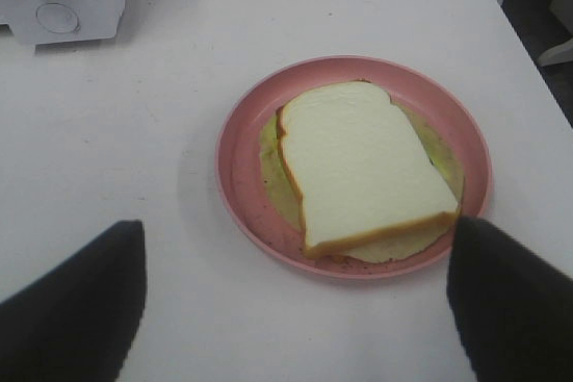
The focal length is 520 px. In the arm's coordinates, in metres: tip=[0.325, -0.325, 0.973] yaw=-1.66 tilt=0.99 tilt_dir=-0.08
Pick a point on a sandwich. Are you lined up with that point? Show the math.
Sandwich: pixel (365, 164)
Spot straight below the gripper: below the picture
Offset right in the picture: about 0.052 m
Offset up in the picture: about 0.145 m
Picture right, in the arm's axes = (cos(yaw), sin(yaw)) = (cos(-1.66), sin(-1.66)) = (-0.089, -0.996)
Picture up, in the arm's axes = (-sin(yaw), cos(yaw)) = (0.996, -0.089)
Move = offset right * picture right + offset up * picture up = 0.052 * (-0.089, -0.996) + 0.145 * (0.996, -0.089) = (0.140, -0.065) m
New position = tip + move = (0.325, -0.325) + (0.140, -0.065) = (0.465, -0.390) m
Distance to move = sqrt(0.140^2 + (-0.065)^2) = 0.154 m
Lined up (within 0.02 m)? 0.154 >= 0.02, so no
